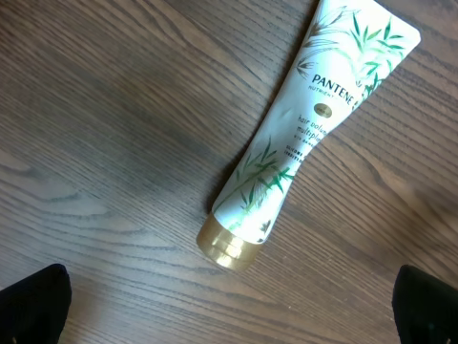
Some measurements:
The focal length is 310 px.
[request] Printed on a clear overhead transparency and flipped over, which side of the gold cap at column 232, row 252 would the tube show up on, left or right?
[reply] left
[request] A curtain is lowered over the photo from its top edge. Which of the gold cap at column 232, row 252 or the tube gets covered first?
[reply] the tube
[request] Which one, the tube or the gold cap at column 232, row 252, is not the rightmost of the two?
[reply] the gold cap
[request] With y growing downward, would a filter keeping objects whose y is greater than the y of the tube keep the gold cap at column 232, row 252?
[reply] yes
